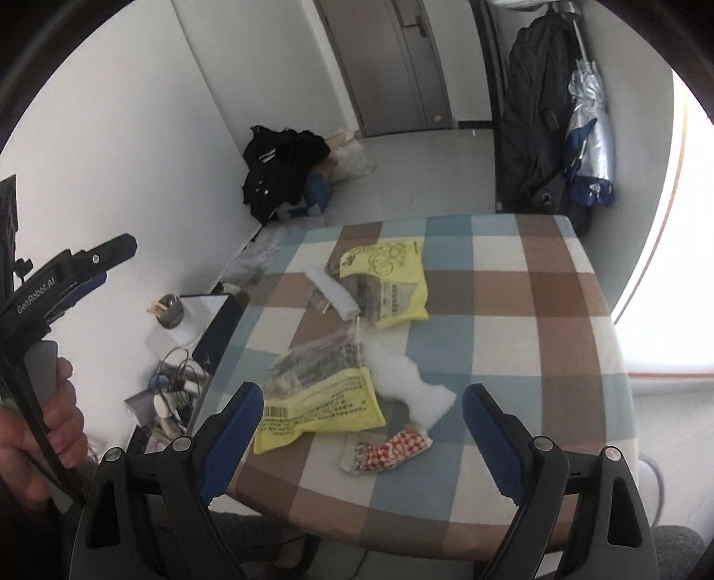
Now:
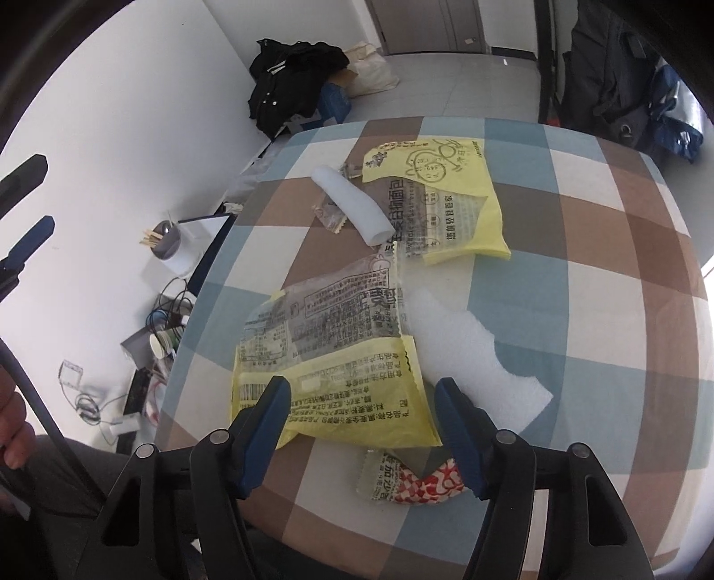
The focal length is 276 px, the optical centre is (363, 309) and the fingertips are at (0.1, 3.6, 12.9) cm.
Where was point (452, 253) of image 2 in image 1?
[393, 321]
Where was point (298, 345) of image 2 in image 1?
[302, 380]
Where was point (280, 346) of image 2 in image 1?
[289, 383]
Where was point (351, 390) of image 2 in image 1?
[334, 399]
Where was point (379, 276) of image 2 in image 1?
[349, 337]
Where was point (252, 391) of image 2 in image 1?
[271, 410]
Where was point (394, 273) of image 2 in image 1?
[357, 335]
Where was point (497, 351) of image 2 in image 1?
[424, 376]
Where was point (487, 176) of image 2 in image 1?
[420, 267]
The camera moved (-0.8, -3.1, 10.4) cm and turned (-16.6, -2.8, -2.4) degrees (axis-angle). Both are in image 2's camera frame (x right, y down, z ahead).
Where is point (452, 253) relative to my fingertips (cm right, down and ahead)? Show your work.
In image 1: (393, 321)
Lens distortion: too large to triangulate
Depth ≈ 15.6 cm
Right of the camera ≈ 5.3 cm
Down from the camera ≈ -3.4 cm
Offset = (right, down, depth) − fingertips = (5.3, -3.4, 15.6) − (0.1, 3.6, 12.9) = (5.2, -7.0, 2.7) cm
Between the fingers? no
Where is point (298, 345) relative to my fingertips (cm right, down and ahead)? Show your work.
In image 1: (302, 380)
Lens distortion: too large to triangulate
Depth ≈ 15.5 cm
Right of the camera = (x − centre x) × depth / focal length = (298 − 363) × 15.5 / 276 = -3.7 cm
Down from the camera = (y − centre y) × depth / focal length = (345 − 309) × 15.5 / 276 = 2.0 cm
Offset = (right, down, depth) − fingertips = (-3.7, 2.0, 15.5) − (0.1, 3.6, 12.9) = (-3.8, -1.6, 2.6) cm
Between the fingers? no
